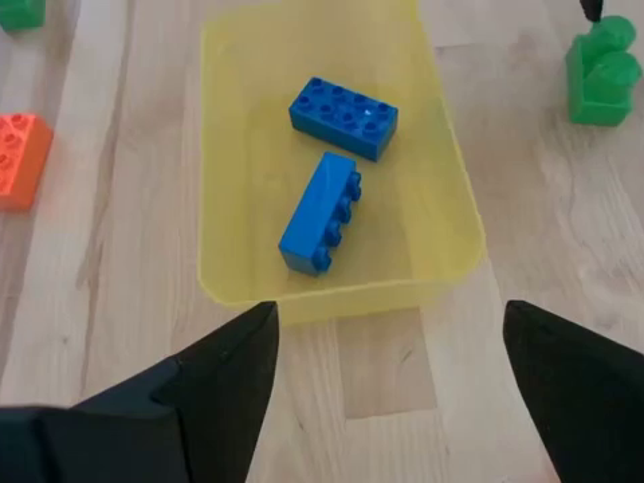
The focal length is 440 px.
If this photo were flipped vertically, top to bottom, would the green block at (604, 69) be on the left or right side of the blue block at (344, 118)?
right
Would tapping the green block at (604, 69) from the left move it closer to the middle of the image?
no
Of the gripper's left or right sides in the wrist camera view, which one lacks the orange brick at (7, 163)?
right
In top-left-origin pixel coordinates, would checking whether the y of the orange brick at (7, 163) exceeds the y of the green block at (604, 69) return true?
yes
